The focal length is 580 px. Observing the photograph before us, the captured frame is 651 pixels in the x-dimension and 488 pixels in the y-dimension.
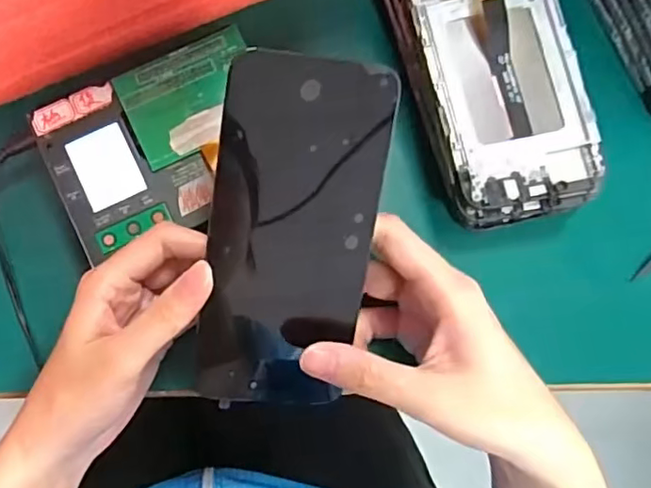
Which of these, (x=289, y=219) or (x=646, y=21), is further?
(x=646, y=21)

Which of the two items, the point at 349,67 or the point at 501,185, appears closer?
the point at 349,67

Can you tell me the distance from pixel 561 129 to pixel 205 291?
8.04 inches

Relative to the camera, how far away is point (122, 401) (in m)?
0.252

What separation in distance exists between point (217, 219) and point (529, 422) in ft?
0.534

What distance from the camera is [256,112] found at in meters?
0.246

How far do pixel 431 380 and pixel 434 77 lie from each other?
15.7 centimetres

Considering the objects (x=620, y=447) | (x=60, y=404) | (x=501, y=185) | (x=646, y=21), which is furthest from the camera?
(x=620, y=447)

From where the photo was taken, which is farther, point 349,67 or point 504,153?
point 504,153

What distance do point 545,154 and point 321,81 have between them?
5.41 inches

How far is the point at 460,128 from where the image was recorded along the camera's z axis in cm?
32.3

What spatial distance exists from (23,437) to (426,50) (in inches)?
11.06

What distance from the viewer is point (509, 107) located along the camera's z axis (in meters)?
0.333

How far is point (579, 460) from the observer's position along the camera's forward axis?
0.303 meters

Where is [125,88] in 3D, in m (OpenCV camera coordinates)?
(-0.107, -0.084, 0.294)

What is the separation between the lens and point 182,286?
25.1 cm

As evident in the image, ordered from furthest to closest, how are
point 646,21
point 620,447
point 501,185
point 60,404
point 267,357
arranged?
point 620,447
point 646,21
point 501,185
point 267,357
point 60,404

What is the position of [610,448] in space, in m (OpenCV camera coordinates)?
(0.552, 0.414, 1.355)

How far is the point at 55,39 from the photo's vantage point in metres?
0.278

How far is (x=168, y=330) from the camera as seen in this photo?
0.250 metres

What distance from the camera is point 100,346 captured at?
0.246 meters

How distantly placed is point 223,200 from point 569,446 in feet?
0.635

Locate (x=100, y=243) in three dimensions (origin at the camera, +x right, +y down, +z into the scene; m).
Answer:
(-0.116, 0.000, 0.281)
